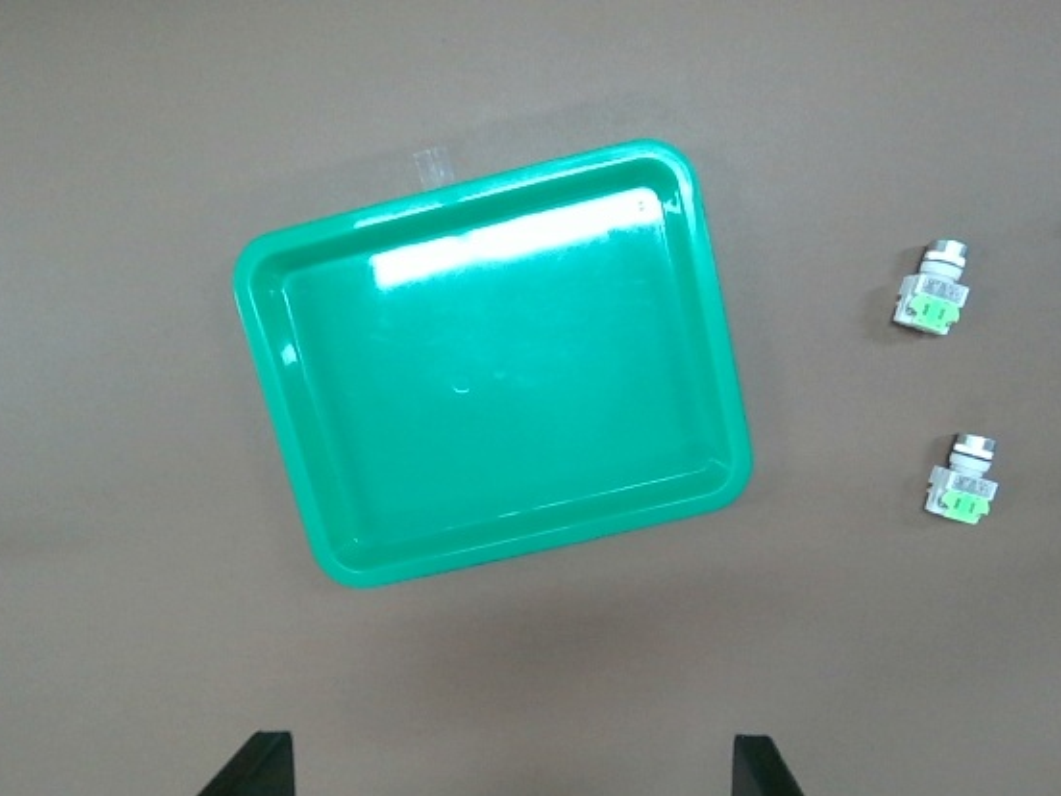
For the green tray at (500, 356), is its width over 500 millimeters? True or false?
False
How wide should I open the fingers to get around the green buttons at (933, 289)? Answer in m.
Roughly 0.043 meters
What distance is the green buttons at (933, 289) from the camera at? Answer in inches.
Roughly 20.5 inches
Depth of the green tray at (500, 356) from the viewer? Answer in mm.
Roughly 550 millimeters
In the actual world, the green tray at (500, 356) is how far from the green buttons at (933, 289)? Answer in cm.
Roughly 31.0 centimeters
